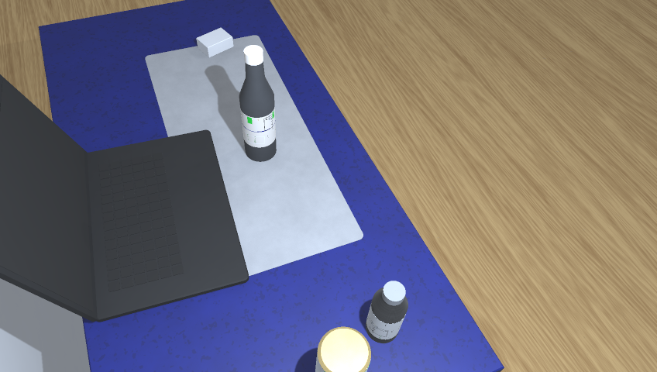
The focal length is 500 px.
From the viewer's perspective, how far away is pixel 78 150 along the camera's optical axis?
897 millimetres

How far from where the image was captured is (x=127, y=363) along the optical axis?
70.7cm

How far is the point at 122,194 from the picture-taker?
2.857 ft

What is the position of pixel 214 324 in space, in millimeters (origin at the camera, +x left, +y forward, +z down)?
(169, 749, 206)

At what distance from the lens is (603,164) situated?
207.7cm

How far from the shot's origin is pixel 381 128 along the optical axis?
2.138m

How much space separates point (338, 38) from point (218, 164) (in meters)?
1.756

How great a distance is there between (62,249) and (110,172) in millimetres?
214

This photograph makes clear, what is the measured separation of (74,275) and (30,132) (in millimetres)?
234

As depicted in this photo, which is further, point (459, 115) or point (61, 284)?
point (459, 115)

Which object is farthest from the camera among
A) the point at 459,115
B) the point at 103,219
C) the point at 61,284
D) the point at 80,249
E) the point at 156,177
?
the point at 459,115

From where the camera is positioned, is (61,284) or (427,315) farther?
(427,315)

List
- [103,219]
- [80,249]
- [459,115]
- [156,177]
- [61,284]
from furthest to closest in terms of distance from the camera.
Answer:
[459,115], [156,177], [103,219], [80,249], [61,284]

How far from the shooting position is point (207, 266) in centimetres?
79.5

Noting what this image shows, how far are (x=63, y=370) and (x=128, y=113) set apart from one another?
22.45 inches

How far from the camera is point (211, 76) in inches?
43.10

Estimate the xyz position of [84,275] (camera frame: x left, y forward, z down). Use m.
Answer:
(0.363, 0.745, 0.133)

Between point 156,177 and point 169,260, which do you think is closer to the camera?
point 169,260

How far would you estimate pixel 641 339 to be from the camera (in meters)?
1.610

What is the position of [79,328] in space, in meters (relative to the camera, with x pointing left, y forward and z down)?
(0.649, 1.308, 0.373)

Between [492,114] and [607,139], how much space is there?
1.622ft

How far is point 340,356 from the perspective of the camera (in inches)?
23.89

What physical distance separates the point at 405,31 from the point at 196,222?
2037mm
